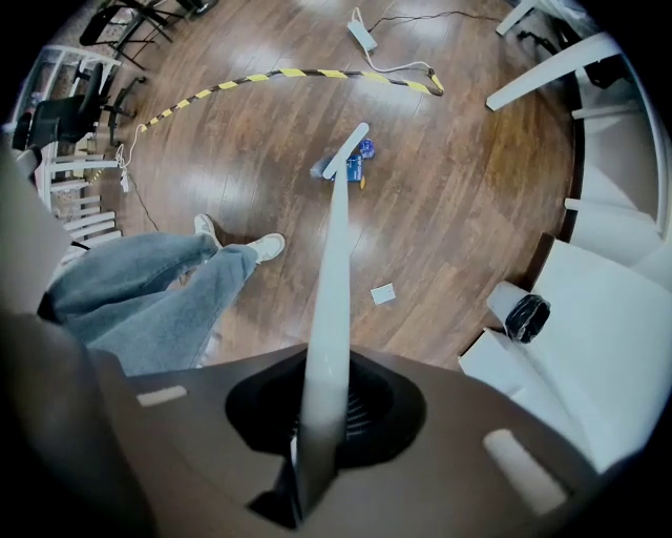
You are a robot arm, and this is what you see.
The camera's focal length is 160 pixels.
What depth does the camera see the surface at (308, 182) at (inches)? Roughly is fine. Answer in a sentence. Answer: From the viewpoint of this photo, the surface at (308, 182) is 23 inches away.
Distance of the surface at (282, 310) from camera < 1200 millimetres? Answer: Yes
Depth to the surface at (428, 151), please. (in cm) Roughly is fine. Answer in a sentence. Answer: Seen from the camera, the surface at (428, 151) lies at a depth of 49 centimetres.
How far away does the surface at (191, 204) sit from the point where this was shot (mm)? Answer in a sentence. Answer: The distance between the lens and the surface at (191, 204) is 658 millimetres.
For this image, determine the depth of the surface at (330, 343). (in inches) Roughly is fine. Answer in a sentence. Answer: Measured from the camera, the surface at (330, 343) is 3 inches away.
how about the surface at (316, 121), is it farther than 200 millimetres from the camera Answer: Yes
